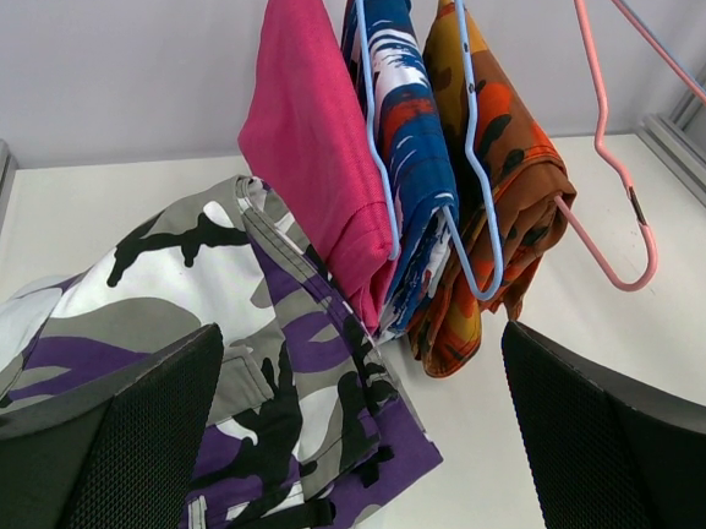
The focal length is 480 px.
[request] If you stretched a string from point (187, 396) straight to point (529, 244), how long would it be?
[reply] 10.6 in
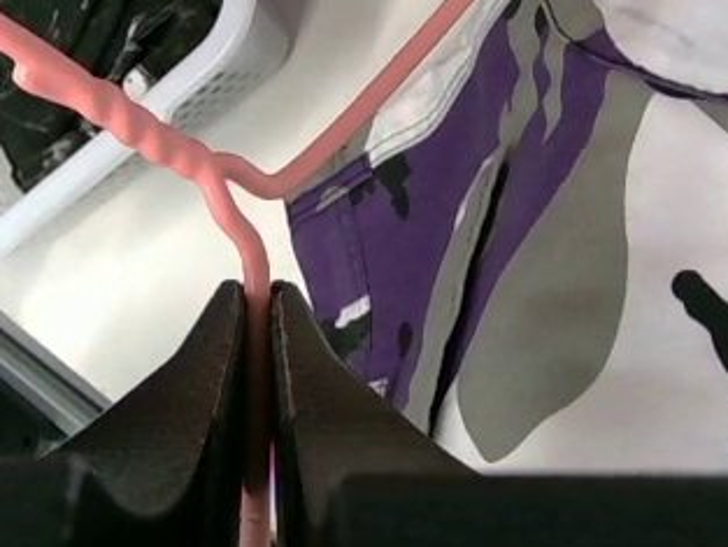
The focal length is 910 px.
[request] If you stretched a string from point (38, 271) straight to point (382, 31), how long would it be?
[reply] 9.9 in
